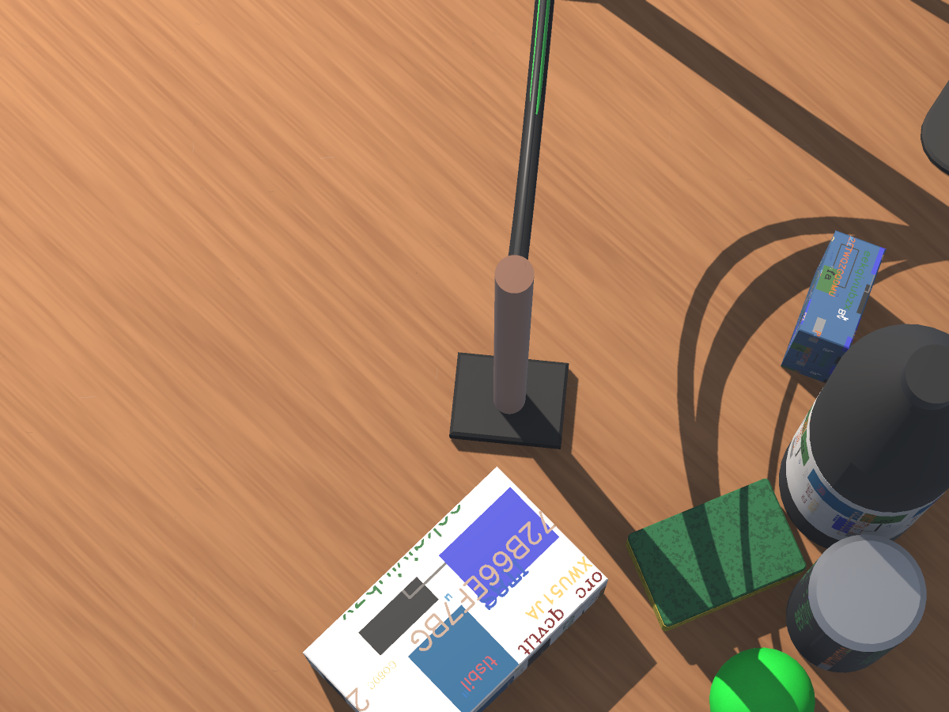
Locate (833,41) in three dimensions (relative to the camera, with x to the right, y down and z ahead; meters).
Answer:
(0.227, -0.199, 1.672)

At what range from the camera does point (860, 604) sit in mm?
1471

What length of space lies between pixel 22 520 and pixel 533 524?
316 millimetres

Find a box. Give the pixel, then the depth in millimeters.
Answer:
[833, 306], 1532 millimeters

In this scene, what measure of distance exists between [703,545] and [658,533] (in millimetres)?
28

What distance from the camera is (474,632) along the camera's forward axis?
1.528 metres

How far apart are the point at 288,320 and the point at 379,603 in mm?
203

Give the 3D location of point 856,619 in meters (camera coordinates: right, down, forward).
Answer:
(0.212, 0.147, 1.469)

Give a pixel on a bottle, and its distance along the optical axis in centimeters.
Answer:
(873, 439), 135.7 centimeters

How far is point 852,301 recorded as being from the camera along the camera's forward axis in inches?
60.36

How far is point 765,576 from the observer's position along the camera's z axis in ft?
5.140

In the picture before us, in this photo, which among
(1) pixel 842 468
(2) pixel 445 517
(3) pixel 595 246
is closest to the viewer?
(1) pixel 842 468

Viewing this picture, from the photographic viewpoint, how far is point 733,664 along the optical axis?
154.0 cm

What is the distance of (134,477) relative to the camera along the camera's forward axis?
161.2cm

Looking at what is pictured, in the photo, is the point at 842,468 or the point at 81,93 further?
the point at 81,93

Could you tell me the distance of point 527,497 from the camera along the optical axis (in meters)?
1.546

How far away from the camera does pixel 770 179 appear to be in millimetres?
1652

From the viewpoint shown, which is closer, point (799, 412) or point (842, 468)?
point (842, 468)

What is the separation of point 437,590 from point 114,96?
15.22 inches
